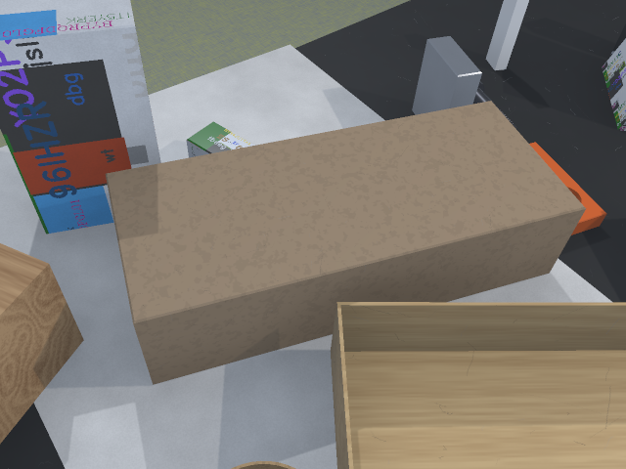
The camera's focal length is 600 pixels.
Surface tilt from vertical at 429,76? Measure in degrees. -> about 0 degrees
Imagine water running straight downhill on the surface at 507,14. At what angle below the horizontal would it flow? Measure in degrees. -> about 89 degrees
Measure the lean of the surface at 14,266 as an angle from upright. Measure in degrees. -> about 90 degrees
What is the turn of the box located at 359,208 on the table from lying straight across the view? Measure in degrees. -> about 19 degrees
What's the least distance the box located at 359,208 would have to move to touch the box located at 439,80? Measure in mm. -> about 23 mm
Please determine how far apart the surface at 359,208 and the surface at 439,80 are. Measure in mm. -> about 143 mm
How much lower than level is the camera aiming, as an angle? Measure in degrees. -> about 49 degrees
